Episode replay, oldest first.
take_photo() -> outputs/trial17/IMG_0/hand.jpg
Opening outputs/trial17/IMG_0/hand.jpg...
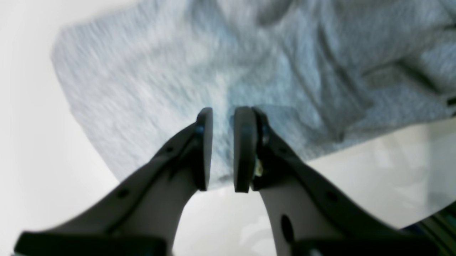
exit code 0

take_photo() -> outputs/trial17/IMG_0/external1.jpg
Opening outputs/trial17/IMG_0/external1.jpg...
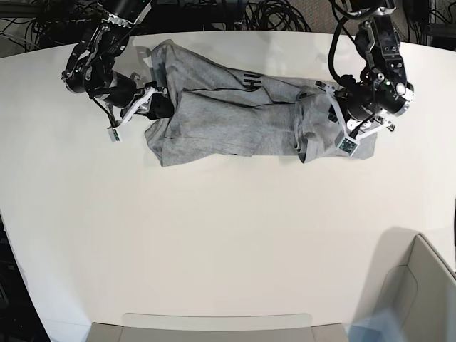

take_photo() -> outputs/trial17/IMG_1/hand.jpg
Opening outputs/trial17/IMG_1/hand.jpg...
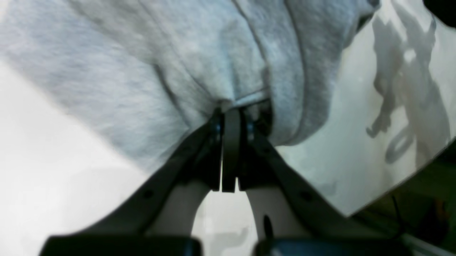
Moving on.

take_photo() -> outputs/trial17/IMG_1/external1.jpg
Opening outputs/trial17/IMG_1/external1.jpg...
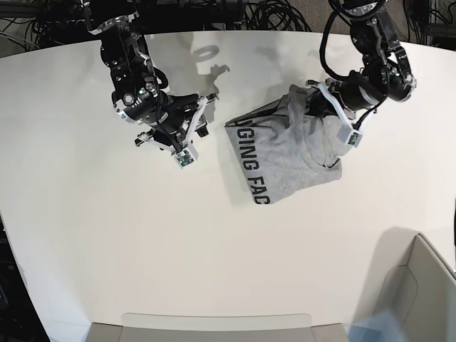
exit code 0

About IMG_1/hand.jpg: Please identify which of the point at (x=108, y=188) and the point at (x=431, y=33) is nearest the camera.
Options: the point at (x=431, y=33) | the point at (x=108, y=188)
the point at (x=108, y=188)
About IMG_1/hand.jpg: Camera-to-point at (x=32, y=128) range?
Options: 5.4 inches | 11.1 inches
5.4 inches
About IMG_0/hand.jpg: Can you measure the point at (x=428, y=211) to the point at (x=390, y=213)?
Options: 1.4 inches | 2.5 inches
1.4 inches
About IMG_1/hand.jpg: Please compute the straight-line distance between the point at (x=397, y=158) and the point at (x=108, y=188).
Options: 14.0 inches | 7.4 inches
14.0 inches
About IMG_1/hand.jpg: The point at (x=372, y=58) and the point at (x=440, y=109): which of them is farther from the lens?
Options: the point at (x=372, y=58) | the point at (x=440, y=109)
the point at (x=440, y=109)
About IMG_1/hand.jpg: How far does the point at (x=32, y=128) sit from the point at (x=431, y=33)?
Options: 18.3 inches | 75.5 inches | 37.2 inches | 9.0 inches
18.3 inches
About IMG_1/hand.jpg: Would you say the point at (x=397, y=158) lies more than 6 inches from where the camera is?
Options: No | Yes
Yes
